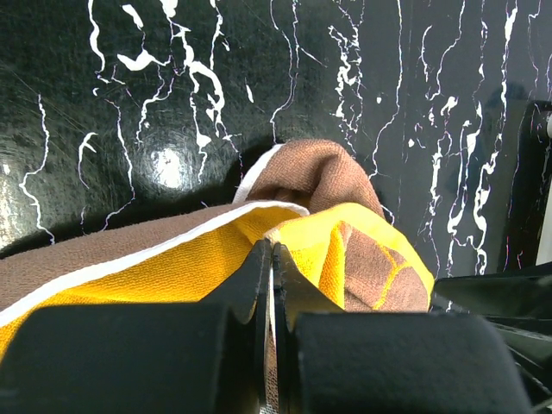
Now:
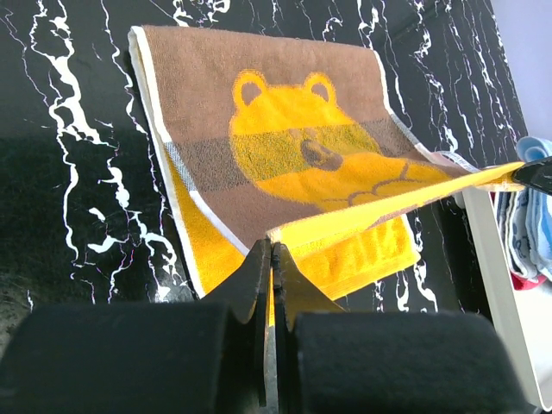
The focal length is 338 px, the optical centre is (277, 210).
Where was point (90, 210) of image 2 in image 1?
[124, 7]
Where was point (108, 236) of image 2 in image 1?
[144, 51]
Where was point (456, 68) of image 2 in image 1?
out of view
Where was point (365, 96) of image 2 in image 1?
out of view
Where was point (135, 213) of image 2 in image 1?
[182, 29]
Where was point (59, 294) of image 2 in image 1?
[78, 110]
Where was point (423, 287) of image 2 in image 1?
[478, 214]
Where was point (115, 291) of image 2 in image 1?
[145, 124]
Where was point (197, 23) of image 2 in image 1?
out of view
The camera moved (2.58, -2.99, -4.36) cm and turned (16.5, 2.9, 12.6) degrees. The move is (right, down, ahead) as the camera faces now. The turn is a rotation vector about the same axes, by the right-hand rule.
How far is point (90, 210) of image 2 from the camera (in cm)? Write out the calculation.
In image 1: (124, 7)
Lens distortion: small
With the camera's turn undone = (124, 7) rotated by (-16.5, -2.9, -12.6) degrees = (93, 154)
Disparity in y = 154 - 210 = -56 px
Pixels from centre = 154 - 210 = -56 px
Depth = (focal length * move down - pixels from centre * move ahead) / disparity = (338 * (-2.99) - (-56) * (-4.36)) / (-56) = (-1010.62 - 244.16) / (-56) = -1254.78 / (-56) = 22.4 cm
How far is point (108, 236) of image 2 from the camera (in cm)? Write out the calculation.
In image 1: (144, 51)
Lens distortion: small
With the camera's turn undone = (144, 51) rotated by (-16.5, -2.9, -12.6) degrees = (115, 187)
Disparity in y = 187 - 236 = -49 px
Pixels from centre = 187 - 210 = -23 px
Depth = (focal length * move down - pixels from centre * move ahead) / disparity = (338 * (-2.99) - (-23) * (-4.36)) / (-49) = (-1010.62 - 100.28) / (-49) = -1110.9 / (-49) = 22.7 cm
